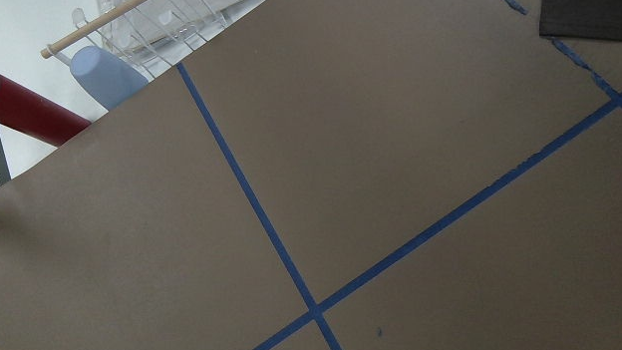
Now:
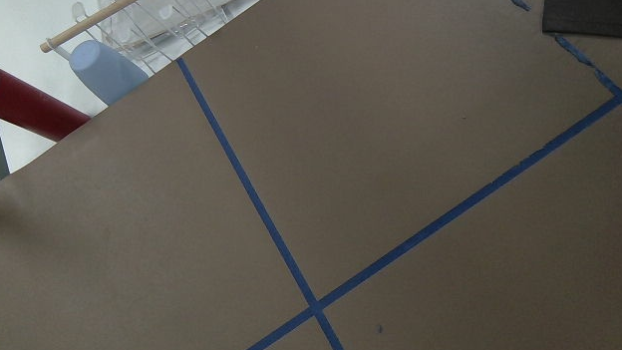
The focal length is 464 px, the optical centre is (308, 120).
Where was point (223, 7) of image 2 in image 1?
[223, 12]
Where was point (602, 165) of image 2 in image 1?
[600, 167]
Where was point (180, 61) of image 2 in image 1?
[180, 66]
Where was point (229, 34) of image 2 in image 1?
[229, 39]
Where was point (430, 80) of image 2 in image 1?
[428, 84]
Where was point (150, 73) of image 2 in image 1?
[150, 78]
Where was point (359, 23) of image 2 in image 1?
[357, 27]
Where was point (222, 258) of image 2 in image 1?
[222, 262]
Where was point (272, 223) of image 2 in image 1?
[272, 227]
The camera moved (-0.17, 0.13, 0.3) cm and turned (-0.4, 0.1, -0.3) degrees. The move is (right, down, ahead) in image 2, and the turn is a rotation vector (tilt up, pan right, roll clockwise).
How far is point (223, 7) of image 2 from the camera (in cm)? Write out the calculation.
Same point in image 1: (223, 12)
Lens distortion: small
Corrected for the turn = (223, 12) rotated by (0.4, -0.1, 0.3) degrees = (223, 8)
Shift in y = 8 - 7 = 1 px, too small to triangulate
Estimated depth ~ 82.7 cm
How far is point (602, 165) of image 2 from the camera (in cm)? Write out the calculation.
Same point in image 1: (600, 167)
Lens distortion: small
Corrected for the turn = (600, 167) rotated by (0.4, -0.1, 0.3) degrees = (598, 165)
Shift in x = 598 - 602 = -4 px, too small to triangulate
Estimated depth ~ 48.0 cm
